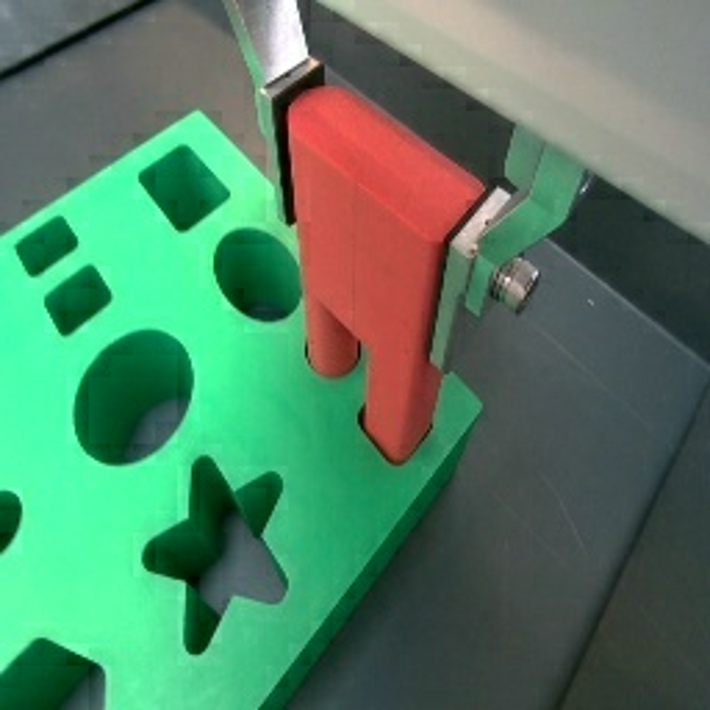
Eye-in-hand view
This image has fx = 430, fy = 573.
[request] Depth reading at point x=95, y=109? (Unit: cm) Tell me briefly.
[reply] Point x=95, y=109 sits about 37.2 centimeters away.
[request] Depth reading at point x=453, y=569? (Unit: cm) Tell me briefly.
[reply] It's 21.5 centimeters away.
[request] I want to know how far point x=345, y=37 is from the camera. (Unit: cm) Tell me briefly.
[reply] Close to 35.7 centimeters.
